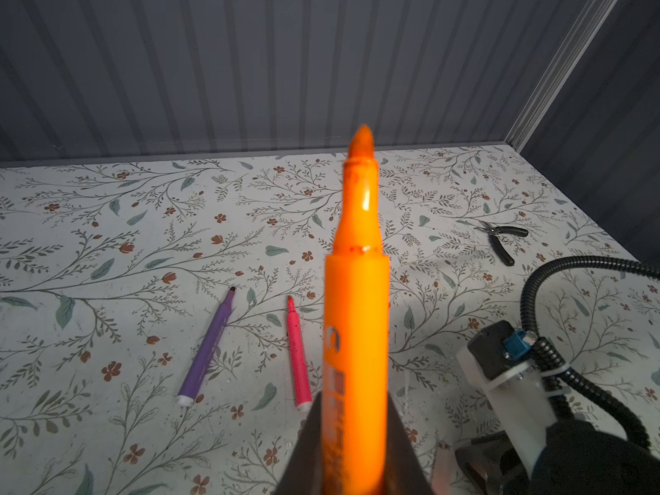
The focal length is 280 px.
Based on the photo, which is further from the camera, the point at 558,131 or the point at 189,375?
the point at 558,131

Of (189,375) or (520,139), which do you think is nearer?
(189,375)

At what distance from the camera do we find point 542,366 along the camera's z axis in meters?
0.192

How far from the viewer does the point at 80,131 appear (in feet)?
1.566

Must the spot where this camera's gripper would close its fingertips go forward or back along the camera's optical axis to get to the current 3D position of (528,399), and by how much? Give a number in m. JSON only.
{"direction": "forward", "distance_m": 0.091}

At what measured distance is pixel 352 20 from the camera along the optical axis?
45.7cm

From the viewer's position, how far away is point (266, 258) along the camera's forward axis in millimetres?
390

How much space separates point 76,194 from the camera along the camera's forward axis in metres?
0.424

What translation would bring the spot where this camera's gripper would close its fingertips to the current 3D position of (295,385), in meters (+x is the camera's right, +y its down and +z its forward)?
(-0.040, 0.080, 0.191)

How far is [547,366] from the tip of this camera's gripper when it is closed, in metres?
0.183

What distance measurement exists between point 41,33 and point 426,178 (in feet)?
1.987

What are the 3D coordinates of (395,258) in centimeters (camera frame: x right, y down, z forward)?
(10.1, 1.5, 41.6)

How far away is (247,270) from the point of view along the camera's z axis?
376mm

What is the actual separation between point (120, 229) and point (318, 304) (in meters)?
0.284

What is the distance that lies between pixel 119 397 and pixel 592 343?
22.40 inches

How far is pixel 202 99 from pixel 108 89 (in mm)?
127

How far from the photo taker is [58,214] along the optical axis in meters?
0.400

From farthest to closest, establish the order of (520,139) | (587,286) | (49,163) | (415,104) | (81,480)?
1. (520,139)
2. (415,104)
3. (49,163)
4. (587,286)
5. (81,480)

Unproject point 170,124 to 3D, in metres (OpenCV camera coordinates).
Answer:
(-0.274, -0.198, 0.502)

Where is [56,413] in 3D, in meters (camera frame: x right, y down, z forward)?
(-0.240, 0.137, 0.264)

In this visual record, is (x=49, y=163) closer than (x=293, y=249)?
No

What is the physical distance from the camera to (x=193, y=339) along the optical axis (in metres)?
0.315

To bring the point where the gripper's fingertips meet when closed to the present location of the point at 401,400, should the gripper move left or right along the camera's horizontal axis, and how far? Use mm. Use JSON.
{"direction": "right", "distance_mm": 71}

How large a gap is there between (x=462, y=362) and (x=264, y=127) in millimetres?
506

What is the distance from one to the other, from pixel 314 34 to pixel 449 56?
10.96 inches

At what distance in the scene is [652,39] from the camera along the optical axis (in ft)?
1.518

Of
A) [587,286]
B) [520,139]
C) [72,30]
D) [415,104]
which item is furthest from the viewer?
[520,139]
